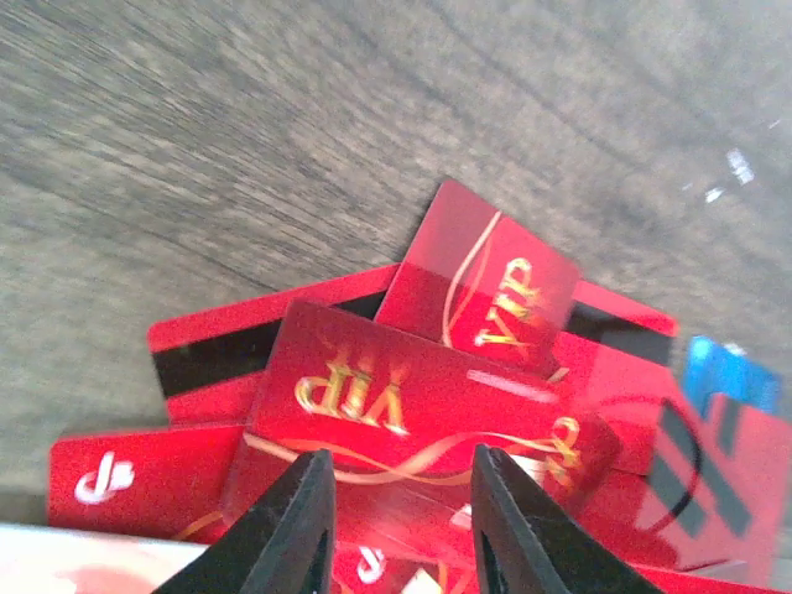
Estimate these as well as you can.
**Question:** How far must I translate sideways so my jaws align with the red card at (479, 287)?
**Answer:** right: 2cm

**Question:** The red card at (479, 287) — how far ahead of the fingertips along the approach axis?
**Answer:** 5cm

